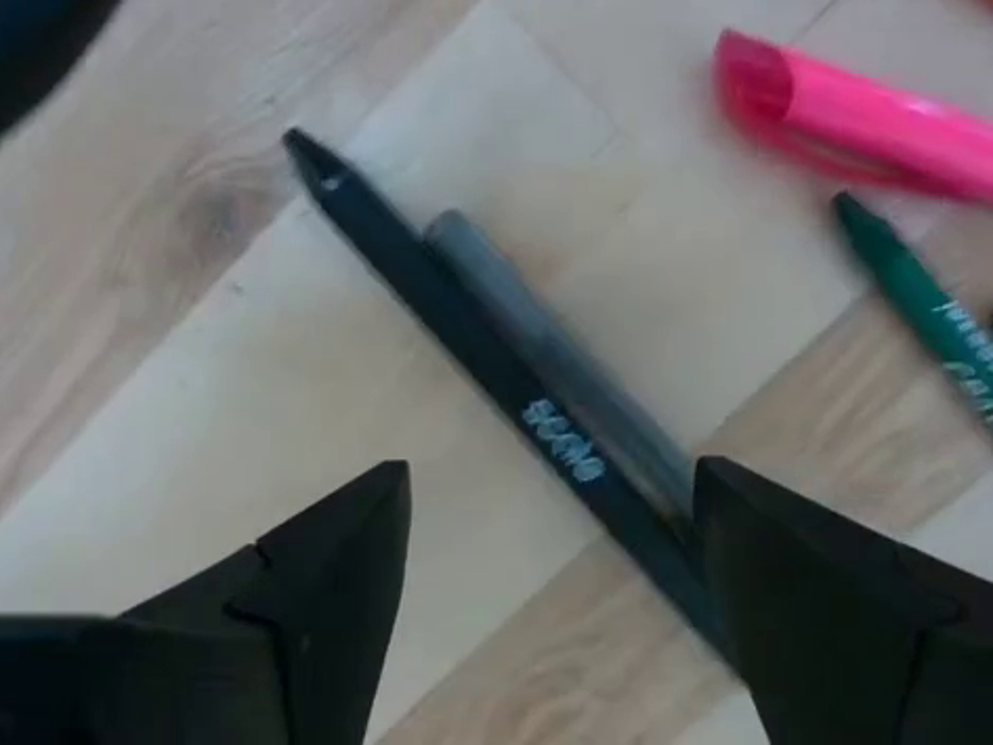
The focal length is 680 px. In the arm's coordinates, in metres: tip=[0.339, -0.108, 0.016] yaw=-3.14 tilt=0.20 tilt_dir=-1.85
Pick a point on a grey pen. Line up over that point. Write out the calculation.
Grey pen: pixel (630, 437)
Where the gripper would land: (543, 461)
Offset right in the image ≈ 0.017 m
Offset up in the image ≈ 0.003 m
Image right, in the arm's axes = (cos(yaw), sin(yaw)) = (cos(-3.14), sin(-3.14)) = (-1.000, -0.002)
Image up, in the arm's axes = (-sin(yaw), cos(yaw)) = (0.002, -1.000)
Move = offset right × image right + offset up × image up = 0.017 × (-1.000, -0.002) + 0.003 × (0.002, -1.000) = (-0.017, -0.003) m
New position = tip + move = (0.339, -0.108) + (-0.017, -0.003) = (0.322, -0.111) m
Length of the move = √((-0.017)² + (-0.003)²) = 0.017 m
Lined up already (within 0.02 m)? 0.017 < 0.02, so yes
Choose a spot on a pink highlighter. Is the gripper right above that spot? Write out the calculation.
Pink highlighter: pixel (954, 156)
Where the gripper would land: (543, 461)
Offset right in the image ≈ 0.069 m
Offset up in the image ≈ 0.055 m
Image right, in the arm's axes = (cos(yaw), sin(yaw)) = (cos(-3.14), sin(-3.14)) = (-1.000, -0.002)
Image up, in the arm's axes = (-sin(yaw), cos(yaw)) = (0.002, -1.000)
Move = offset right × image right + offset up × image up = 0.069 × (-1.000, -0.002) + 0.055 × (0.002, -1.000) = (-0.069, -0.055) m
New position = tip + move = (0.339, -0.108) + (-0.069, -0.055) = (0.270, -0.163) m
Length of the move = √((-0.069)² + (-0.055)²) = 0.088 m
Lined up (within 0.02 m)? 0.088 ≥ 0.02, so no
